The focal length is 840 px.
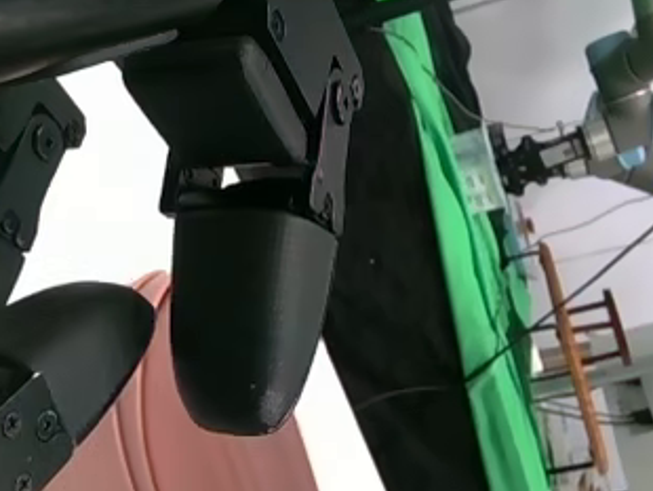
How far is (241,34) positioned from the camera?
0.126m

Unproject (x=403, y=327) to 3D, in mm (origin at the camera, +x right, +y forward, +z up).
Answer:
(95, 1078, -104)

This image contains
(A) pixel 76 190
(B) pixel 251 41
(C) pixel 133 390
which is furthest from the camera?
(A) pixel 76 190

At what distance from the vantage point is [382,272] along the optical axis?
104.5 centimetres

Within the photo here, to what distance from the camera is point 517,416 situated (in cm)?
118.6

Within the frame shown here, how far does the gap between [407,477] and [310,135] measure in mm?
1097

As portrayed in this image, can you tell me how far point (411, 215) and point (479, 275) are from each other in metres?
0.152

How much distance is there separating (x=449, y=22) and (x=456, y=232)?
0.436m

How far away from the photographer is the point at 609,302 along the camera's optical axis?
1.393 m

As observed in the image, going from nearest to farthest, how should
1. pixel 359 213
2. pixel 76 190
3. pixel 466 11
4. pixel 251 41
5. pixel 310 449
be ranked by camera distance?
pixel 251 41, pixel 76 190, pixel 310 449, pixel 359 213, pixel 466 11

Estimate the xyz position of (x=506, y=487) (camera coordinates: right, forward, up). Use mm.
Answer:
(240, 1160, -326)

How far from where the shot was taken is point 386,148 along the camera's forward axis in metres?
0.976

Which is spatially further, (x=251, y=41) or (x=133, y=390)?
(x=133, y=390)

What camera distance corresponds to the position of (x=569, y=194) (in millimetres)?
2199

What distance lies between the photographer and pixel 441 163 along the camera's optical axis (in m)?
1.028

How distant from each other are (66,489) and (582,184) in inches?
81.24

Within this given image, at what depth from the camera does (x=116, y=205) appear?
0.424 metres

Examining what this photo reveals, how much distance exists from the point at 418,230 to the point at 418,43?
0.237m

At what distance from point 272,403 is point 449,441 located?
3.423 ft

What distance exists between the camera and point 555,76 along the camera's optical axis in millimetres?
2080

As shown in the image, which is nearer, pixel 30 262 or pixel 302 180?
pixel 302 180

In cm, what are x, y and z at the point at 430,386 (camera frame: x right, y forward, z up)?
(13.3, 111.2, -18.3)

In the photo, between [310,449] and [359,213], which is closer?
[310,449]
